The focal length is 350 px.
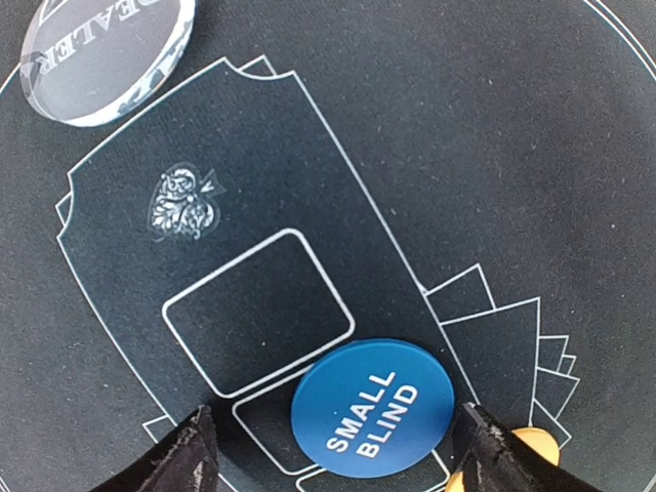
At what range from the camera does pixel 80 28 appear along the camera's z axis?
72 mm

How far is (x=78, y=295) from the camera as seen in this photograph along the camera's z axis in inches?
3.39

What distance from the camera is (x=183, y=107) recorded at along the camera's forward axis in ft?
0.273

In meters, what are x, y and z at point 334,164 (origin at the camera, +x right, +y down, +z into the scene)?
(0.000, -0.020, 0.087)

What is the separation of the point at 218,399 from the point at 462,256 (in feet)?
0.266

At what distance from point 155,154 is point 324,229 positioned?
5.1 centimetres

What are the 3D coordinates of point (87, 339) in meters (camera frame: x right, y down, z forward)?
(-0.077, 0.030, 0.088)

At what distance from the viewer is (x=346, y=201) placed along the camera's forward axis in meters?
0.088

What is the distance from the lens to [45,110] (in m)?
0.075

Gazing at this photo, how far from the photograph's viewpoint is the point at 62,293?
3.38 inches

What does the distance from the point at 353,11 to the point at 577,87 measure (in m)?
0.078

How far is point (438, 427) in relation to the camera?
0.093 meters

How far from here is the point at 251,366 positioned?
91 millimetres

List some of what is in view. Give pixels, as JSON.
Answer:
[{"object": "clear dealer button", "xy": [108, 51]}]

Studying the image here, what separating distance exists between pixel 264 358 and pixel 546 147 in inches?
4.09
